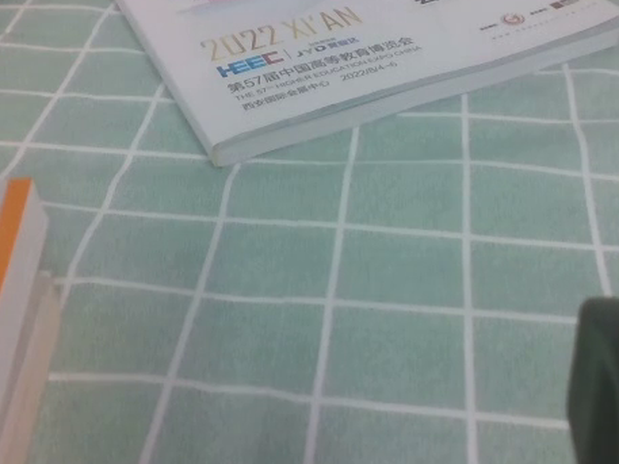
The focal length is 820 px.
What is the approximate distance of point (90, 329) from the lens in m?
0.286

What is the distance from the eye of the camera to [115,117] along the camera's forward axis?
14.89 inches

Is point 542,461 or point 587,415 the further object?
point 542,461

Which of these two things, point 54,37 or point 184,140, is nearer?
point 184,140

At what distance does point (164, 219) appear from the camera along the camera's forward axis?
1.067 ft

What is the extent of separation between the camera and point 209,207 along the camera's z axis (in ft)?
1.081

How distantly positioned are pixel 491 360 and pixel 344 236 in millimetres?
76

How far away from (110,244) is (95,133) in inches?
2.94

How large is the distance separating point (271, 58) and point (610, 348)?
311 millimetres

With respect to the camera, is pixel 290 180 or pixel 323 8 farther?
pixel 323 8

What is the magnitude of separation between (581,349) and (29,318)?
0.631ft

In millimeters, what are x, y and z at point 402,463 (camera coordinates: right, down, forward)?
(27, 68, 244)

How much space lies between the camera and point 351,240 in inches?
12.27

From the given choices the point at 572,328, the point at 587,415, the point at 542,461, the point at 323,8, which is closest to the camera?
the point at 587,415

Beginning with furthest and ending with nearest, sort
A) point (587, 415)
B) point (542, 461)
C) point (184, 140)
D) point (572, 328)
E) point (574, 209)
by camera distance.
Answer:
point (184, 140) → point (574, 209) → point (572, 328) → point (542, 461) → point (587, 415)

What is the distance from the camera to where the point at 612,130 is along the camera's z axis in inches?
13.83

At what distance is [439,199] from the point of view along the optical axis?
326 mm

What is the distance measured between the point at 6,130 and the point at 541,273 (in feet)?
0.796

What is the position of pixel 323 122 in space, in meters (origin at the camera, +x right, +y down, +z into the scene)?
(0.006, -0.048, 0.358)

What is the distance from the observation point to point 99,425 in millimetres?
258

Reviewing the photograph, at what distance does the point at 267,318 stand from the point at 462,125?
5.34 inches

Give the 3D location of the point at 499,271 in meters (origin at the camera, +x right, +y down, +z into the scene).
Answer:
(0.068, 0.014, 0.296)

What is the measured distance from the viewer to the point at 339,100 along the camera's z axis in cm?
35.7
